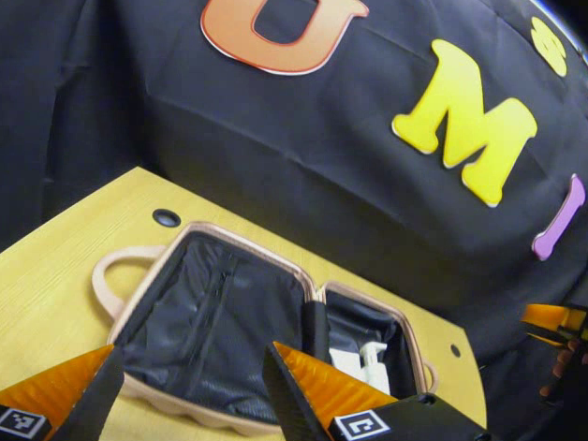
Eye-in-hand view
Next, the distance between the white tube @ x=345, y=363 and the spot at x=247, y=405.
a: 47.6 cm b: 32.6 cm c: 15.3 cm d: 22.3 cm
Answer: d
Next, the distance between the suitcase @ x=176, y=396 and the spot at x=190, y=435.
a: 8.3 cm b: 4.5 cm c: 15.2 cm d: 27.8 cm
Answer: a
Next, the distance between the spot at x=166, y=409 and the spot at x=251, y=86.
a: 8.4 cm b: 56.9 cm c: 15.9 cm d: 30.1 cm
Answer: b
Next, the distance between the spot at x=17, y=253 and the spot at x=298, y=99.
a: 52.8 cm b: 92.2 cm
Answer: a
Is the spot at x=251, y=86 nearer to the camera than the white tube @ x=345, y=363, or the other way round?
a: the white tube @ x=345, y=363 b: the spot at x=251, y=86
Answer: a
How much extra distance from the camera does the spot at x=331, y=82 have compared with the suitcase @ x=176, y=396?
a: 146.4 cm b: 51.2 cm c: 30.3 cm d: 86.6 cm
Answer: c
Is the camera more than 100 cm away from the spot at x=298, y=99?
a: No b: Yes
Answer: a
please estimate depth for the spot at x=247, y=405
a: 47.4 cm b: 16.3 cm c: 33.2 cm d: 23.3 cm
Answer: d
